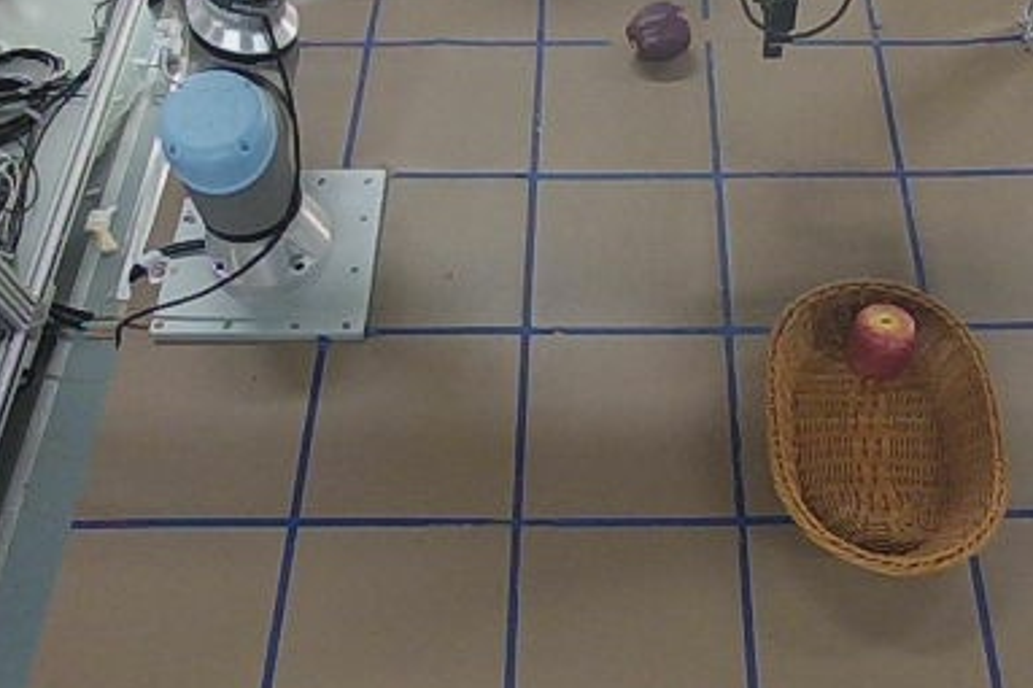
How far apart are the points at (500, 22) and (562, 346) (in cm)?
56.0
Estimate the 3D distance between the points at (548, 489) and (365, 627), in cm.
23.5
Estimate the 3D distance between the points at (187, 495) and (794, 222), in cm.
78.2
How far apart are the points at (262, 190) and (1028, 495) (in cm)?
88.9
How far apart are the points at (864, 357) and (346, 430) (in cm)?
58.2
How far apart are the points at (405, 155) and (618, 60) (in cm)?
33.2
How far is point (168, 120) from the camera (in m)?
1.025
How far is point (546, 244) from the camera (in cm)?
124.4
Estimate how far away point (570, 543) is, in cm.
105.3
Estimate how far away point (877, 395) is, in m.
1.117
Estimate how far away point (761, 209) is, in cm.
126.8
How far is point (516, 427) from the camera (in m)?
1.118
